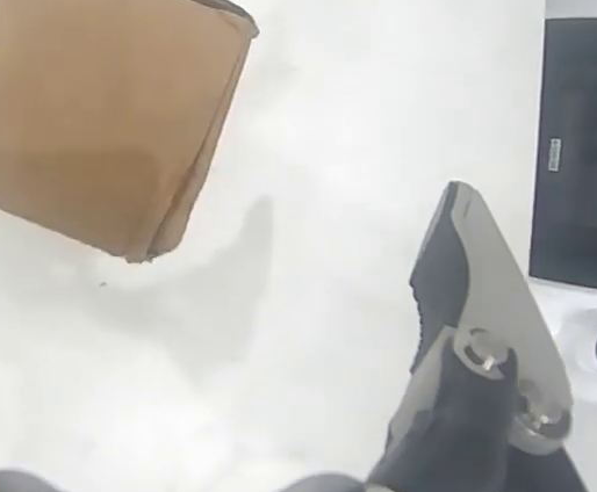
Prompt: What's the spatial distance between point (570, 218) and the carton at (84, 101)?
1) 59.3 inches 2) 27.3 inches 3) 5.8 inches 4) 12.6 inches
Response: 2

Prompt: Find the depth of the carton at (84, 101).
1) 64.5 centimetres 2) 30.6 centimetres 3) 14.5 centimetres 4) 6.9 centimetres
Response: 3

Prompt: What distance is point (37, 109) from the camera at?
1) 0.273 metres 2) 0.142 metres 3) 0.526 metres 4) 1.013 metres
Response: 2

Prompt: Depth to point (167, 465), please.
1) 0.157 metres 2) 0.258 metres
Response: 2

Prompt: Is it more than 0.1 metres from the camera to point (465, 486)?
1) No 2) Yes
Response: 1

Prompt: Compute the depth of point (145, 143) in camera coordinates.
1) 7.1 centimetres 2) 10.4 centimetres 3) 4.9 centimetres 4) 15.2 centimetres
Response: 4

